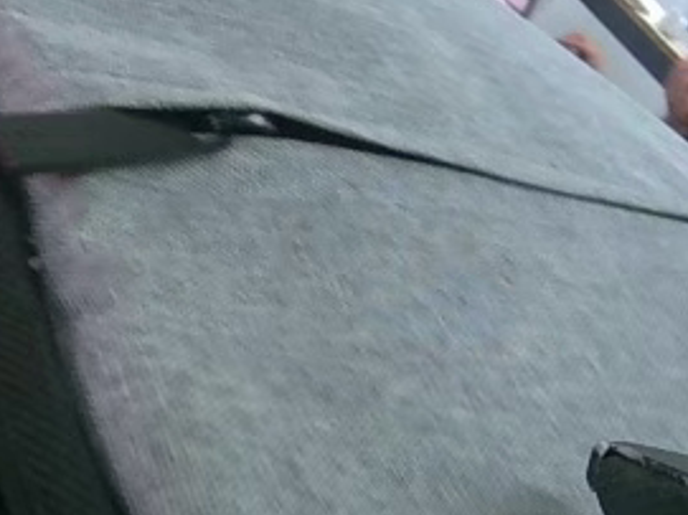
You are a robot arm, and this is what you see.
**Need depth of point x=29, y=3 from the camera. Use a full sentence.**
In camera coordinates, point x=29, y=3 has a depth of 132 mm.

**Depth to point x=463, y=87, please. Use a full sentence.**
In this image, the depth of point x=463, y=87 is roughly 201 mm.

**which of point x=283, y=364 and point x=224, y=49 does the camera see from farther away
Use a full sentence.**
Looking at point x=283, y=364 and point x=224, y=49, the one further back is point x=224, y=49.

**distance point x=463, y=87 and point x=283, y=364
Use a full sentence.**
Measured in 3D, the distance from point x=463, y=87 to point x=283, y=364 is 112 mm.

**Given point x=440, y=513 and point x=422, y=145, return the one closer to the camera. Use a full sentence.**
Measured from the camera, the closer of point x=440, y=513 and point x=422, y=145 is point x=440, y=513.

**How much distance separates the camera from point x=211, y=234? Use a full sentence.**
The range from the camera to point x=211, y=234 is 111 mm.

